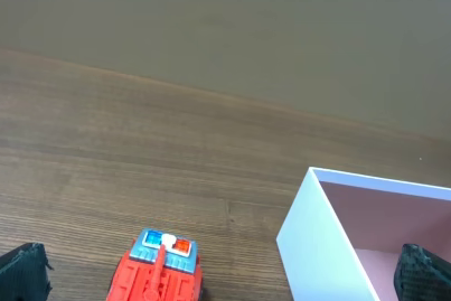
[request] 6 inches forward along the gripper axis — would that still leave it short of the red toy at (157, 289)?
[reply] nope
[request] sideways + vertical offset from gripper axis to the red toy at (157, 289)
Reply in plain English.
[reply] For a straight-on approach to the red toy at (157, 289), shift the end effector 1.4 inches left and 3.6 inches down.
